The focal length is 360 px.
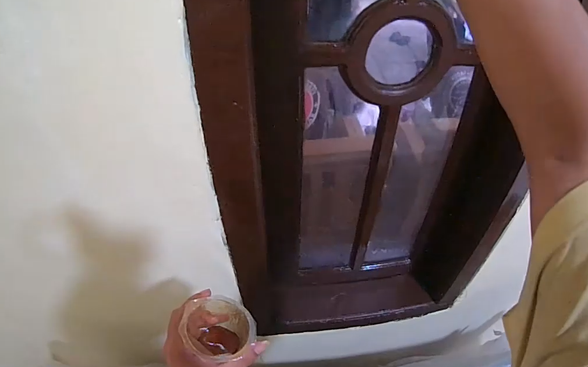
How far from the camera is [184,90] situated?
328 mm

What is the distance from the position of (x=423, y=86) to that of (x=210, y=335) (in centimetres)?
43.5

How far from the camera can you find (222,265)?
0.55 metres

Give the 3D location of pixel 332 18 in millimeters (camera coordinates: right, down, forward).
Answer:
(47, -198, 400)

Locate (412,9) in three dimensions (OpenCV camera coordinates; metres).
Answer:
(0.150, -0.211, 0.390)

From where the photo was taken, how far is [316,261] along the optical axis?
1467 mm

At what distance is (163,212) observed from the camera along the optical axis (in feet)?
1.47

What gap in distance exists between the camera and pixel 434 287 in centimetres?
75.5

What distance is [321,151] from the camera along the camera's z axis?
124.1 cm

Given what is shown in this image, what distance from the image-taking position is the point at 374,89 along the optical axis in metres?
0.47

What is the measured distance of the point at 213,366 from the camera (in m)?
0.34

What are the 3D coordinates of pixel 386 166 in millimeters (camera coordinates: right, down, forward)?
(152, -26, 583)

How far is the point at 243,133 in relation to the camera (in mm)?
378
